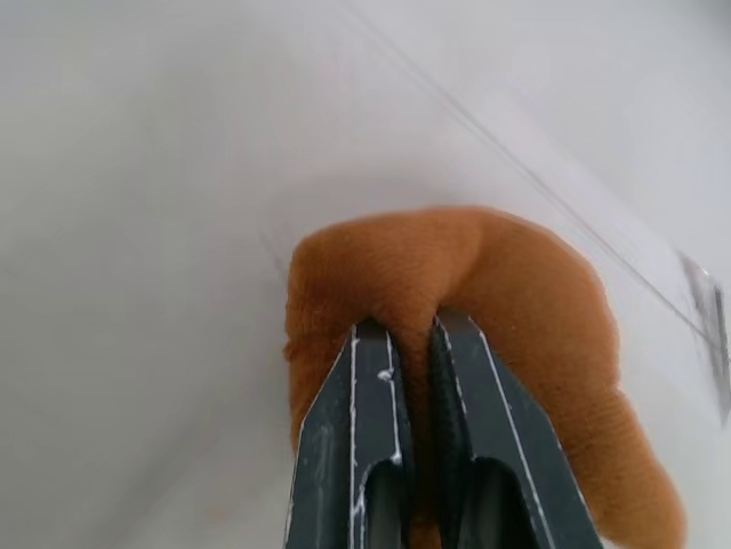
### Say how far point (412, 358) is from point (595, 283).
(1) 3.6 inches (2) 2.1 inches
2

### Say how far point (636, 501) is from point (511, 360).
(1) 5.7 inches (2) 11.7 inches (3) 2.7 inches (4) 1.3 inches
4

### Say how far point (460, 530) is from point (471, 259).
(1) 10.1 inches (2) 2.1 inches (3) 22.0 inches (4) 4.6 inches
2

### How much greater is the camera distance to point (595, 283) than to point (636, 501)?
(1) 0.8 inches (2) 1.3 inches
1

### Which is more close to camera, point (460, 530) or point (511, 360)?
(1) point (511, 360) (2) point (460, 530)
2

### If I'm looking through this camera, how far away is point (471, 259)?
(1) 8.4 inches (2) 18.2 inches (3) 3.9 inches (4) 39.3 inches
3

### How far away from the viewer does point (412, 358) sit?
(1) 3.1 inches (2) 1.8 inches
1

